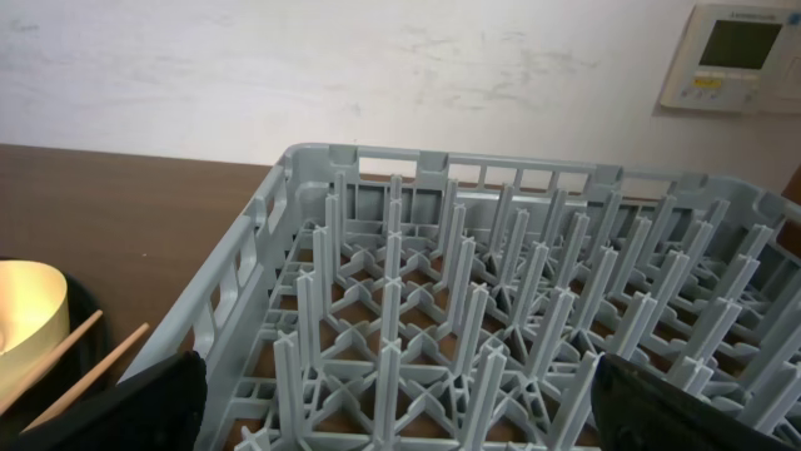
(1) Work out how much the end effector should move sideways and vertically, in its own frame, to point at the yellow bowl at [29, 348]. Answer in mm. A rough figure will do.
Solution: left 227 mm / down 102 mm
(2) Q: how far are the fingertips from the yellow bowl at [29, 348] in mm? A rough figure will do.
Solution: 277 mm
